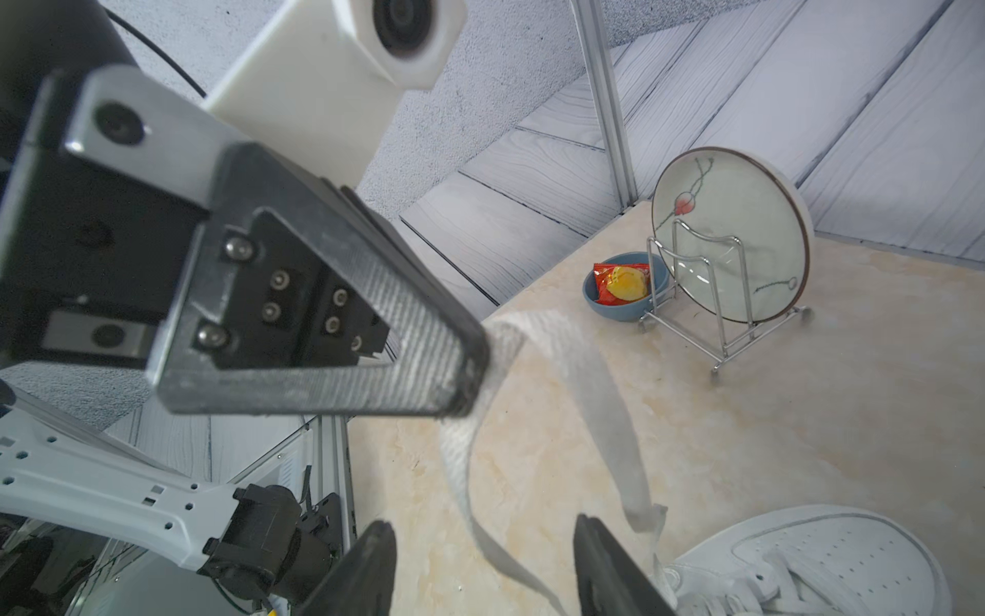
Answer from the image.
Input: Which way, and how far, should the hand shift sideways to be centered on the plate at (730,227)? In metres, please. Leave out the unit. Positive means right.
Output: +0.237
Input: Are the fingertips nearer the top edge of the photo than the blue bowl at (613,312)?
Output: no
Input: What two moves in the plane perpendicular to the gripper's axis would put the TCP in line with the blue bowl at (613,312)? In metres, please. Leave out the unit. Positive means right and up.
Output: [+0.172, -0.106]
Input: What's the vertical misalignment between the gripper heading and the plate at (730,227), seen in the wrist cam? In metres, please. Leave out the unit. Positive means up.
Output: +0.019
